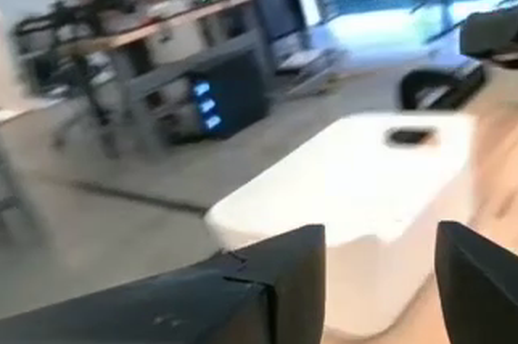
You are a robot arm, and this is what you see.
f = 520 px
| measured fingertip distance to the white bin at (374, 188) | 41.0 cm. |
